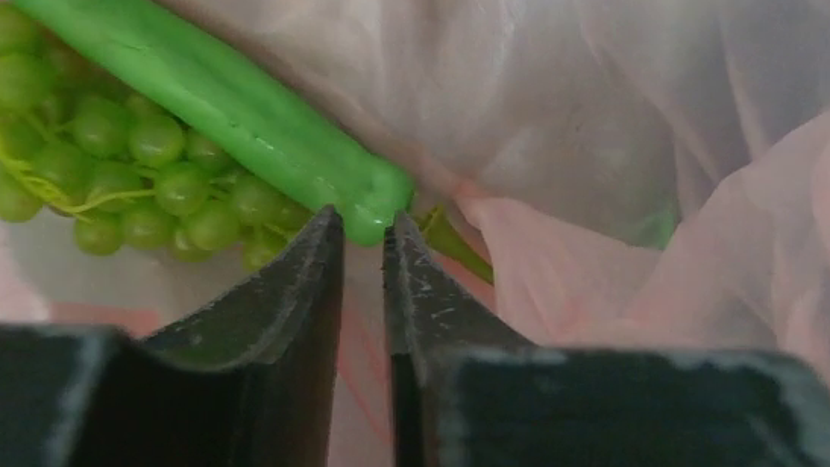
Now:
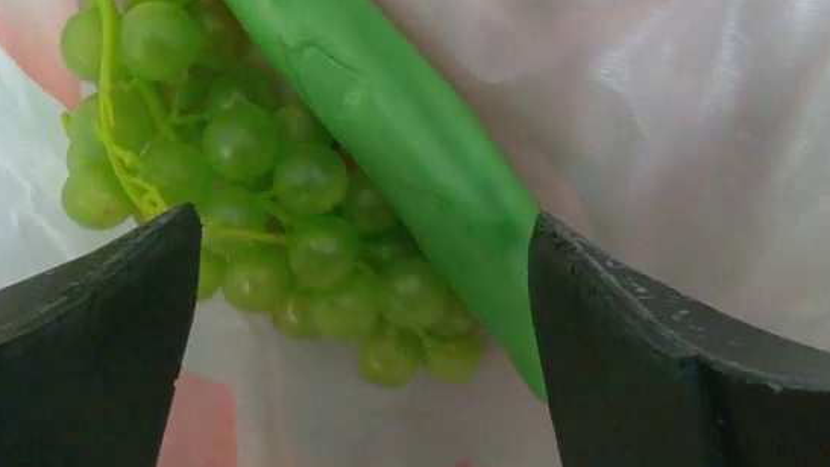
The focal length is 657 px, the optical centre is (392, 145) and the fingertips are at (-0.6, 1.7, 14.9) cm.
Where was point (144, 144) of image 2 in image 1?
[35, 153]
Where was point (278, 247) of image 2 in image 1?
[151, 197]
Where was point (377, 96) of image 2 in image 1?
[164, 64]
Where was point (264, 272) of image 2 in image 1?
[148, 217]
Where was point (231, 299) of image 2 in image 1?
[132, 244]
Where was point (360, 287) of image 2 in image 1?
[217, 205]
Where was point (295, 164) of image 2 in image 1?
[141, 132]
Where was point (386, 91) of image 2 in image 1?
[170, 59]
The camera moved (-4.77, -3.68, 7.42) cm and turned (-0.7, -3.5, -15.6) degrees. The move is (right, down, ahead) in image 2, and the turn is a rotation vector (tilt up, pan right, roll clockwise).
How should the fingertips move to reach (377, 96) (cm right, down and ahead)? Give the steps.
Same point in image 1: (164, 64)
Lens distortion: small
With the camera's turn undone = (164, 64) rotated by (0.7, 3.5, 15.6) degrees = (238, 5)
Shift in x = 238 - 377 = -139 px
Pixels from centre = 238 - 392 = -154 px
Depth = (focal length · move right - pixels from centre · move ahead) / shift = (657 · (-4.77) - (-154) · 7.42) / (-139) = (-3133.89 - (-1142.68)) / (-139) = -1991.21 / (-139) = 14.3 cm
Right of the camera = (x - centre x) · depth / focal length = (377 - 392) · 14.3 / 657 = -0.3 cm
Down from the camera = (y - centre y) · depth / focal length = (96 - 145) · 14.3 / 657 = -1.1 cm
From the fingertips = (right, down, depth) - fingertips = (-0.3, -1.1, 14.3) - (-0.6, 1.7, 14.9) = (0.3, -2.8, -0.6) cm
Would closing now pinch that exact spot? no
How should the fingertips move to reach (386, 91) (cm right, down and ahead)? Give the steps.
Same point in image 1: (170, 59)
Lens distortion: small
With the camera's turn undone = (170, 59) rotated by (0.7, 3.5, 15.6) degrees = (245, 2)
Shift in x = 245 - 386 = -141 px
Pixels from centre = 245 - 392 = -147 px
Depth = (focal length · move right - pixels from centre · move ahead) / shift = (657 · (-4.77) - (-147) · 7.42) / (-141) = (-3133.89 - (-1090.74)) / (-141) = -2043.15 / (-141) = 14.5 cm
Right of the camera = (x - centre x) · depth / focal length = (386 - 392) · 14.5 / 657 = -0.1 cm
Down from the camera = (y - centre y) · depth / focal length = (91 - 145) · 14.5 / 657 = -1.2 cm
From the fingertips = (right, down, depth) - fingertips = (-0.1, -1.2, 14.5) - (-0.6, 1.7, 14.9) = (0.5, -2.9, -0.4) cm
Would closing now pinch that exact spot? no
